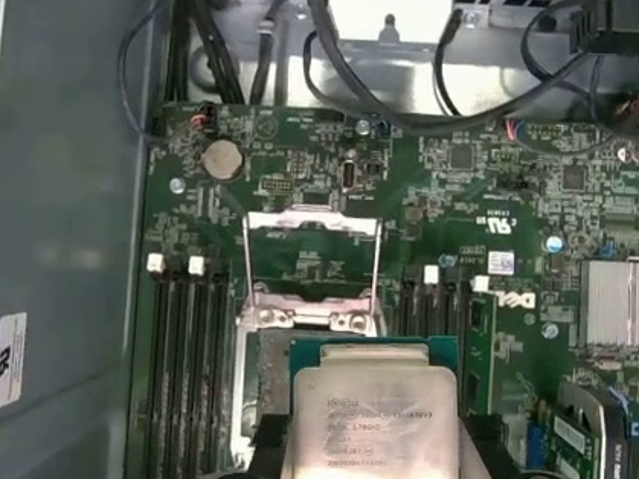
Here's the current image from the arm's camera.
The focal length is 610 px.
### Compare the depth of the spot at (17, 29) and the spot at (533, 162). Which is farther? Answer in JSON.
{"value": "spot at (533, 162)"}

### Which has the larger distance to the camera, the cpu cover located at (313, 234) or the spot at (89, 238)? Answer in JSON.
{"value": "cpu cover located at (313, 234)"}

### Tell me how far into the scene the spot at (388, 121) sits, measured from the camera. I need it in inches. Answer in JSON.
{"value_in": 11.2}

